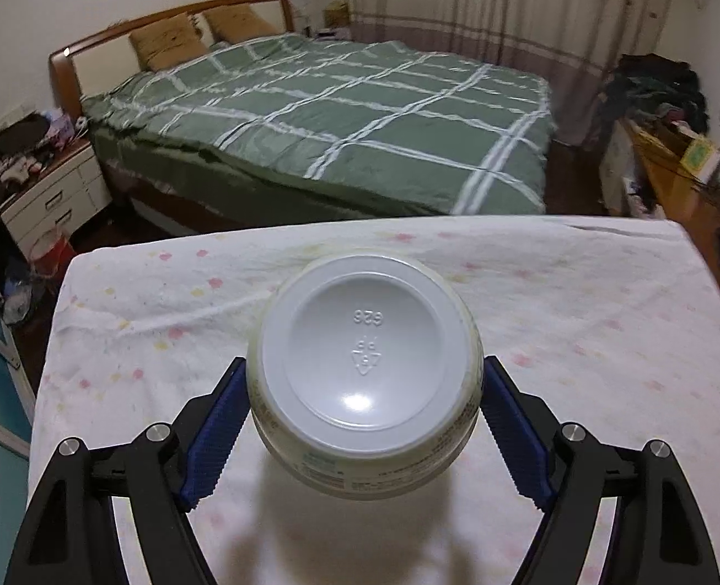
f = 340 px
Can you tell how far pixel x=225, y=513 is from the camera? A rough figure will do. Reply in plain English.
Pixel x=225, y=513 is at a depth of 5 inches.
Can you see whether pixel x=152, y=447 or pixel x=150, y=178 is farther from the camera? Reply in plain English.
Between pixel x=152, y=447 and pixel x=150, y=178, the one lying at greater depth is pixel x=150, y=178.
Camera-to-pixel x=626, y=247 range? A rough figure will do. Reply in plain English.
Along the camera's viewing axis, pixel x=626, y=247 is 9 inches out.
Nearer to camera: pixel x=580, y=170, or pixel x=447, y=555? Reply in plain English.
Between pixel x=580, y=170 and pixel x=447, y=555, the one more in the foreground is pixel x=447, y=555.
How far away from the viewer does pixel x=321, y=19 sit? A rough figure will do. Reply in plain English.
The image puts pixel x=321, y=19 at a depth of 97 inches.
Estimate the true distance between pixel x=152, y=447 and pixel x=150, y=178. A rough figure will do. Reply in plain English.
The distance separating pixel x=152, y=447 and pixel x=150, y=178 is roughly 51 inches.
